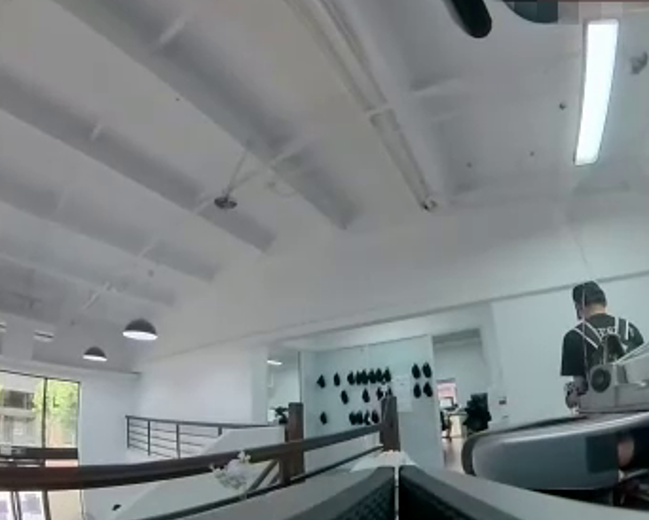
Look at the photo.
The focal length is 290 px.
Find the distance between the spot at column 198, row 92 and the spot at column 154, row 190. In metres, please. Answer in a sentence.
The real-world distance between the spot at column 198, row 92 and the spot at column 154, row 190 is approximately 1.50 metres.
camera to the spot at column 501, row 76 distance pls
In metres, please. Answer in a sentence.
The spot at column 501, row 76 is at a depth of 1.93 metres.
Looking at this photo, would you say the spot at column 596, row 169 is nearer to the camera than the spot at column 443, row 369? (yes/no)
Yes
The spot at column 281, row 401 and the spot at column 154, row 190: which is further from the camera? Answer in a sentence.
Between the spot at column 281, row 401 and the spot at column 154, row 190, the one lying at greater depth is the spot at column 281, row 401.
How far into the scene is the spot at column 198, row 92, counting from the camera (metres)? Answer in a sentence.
The photo places the spot at column 198, row 92 at a depth of 2.42 metres.
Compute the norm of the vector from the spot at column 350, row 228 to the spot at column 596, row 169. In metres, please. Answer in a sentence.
The spot at column 350, row 228 and the spot at column 596, row 169 are 3.17 metres apart.
